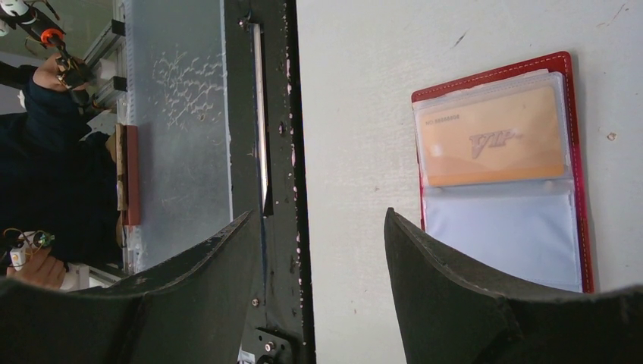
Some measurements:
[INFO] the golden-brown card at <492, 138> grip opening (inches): 2.2
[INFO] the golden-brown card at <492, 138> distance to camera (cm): 21.7
